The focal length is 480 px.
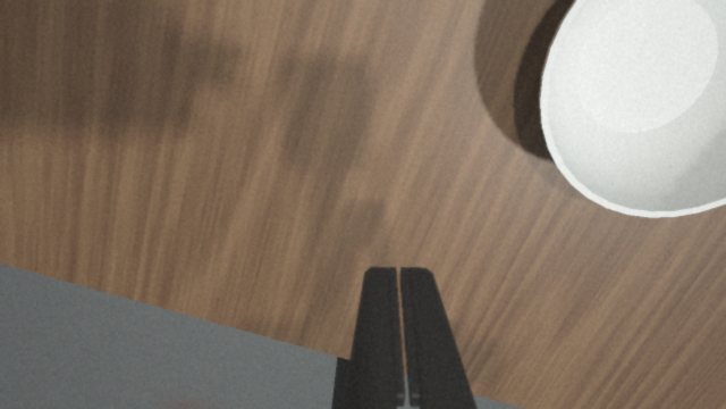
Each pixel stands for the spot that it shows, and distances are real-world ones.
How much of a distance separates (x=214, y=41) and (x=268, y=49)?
2.6 cm

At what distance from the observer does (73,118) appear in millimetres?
256

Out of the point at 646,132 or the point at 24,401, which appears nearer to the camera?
the point at 646,132

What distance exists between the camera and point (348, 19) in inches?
9.09

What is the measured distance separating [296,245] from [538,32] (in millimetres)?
172

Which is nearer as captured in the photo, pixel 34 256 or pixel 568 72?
pixel 568 72

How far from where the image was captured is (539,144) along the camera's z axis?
25.4cm

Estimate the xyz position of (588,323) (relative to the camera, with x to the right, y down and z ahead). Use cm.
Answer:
(14.1, 7.4, 30.1)

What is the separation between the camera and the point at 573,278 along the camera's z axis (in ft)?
0.94

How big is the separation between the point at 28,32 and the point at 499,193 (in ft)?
0.84

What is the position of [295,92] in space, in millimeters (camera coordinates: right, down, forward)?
(-35, -57, 246)

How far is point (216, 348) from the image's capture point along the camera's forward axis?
4.612 feet

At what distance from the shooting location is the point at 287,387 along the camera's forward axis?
4.799 feet

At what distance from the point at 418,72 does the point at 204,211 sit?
143 millimetres

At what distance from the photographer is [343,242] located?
0.927ft

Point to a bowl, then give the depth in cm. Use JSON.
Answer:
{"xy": [640, 103], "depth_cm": 23.9}

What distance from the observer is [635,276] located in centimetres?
28.6

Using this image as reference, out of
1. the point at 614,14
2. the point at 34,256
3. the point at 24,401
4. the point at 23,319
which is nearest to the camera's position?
the point at 614,14
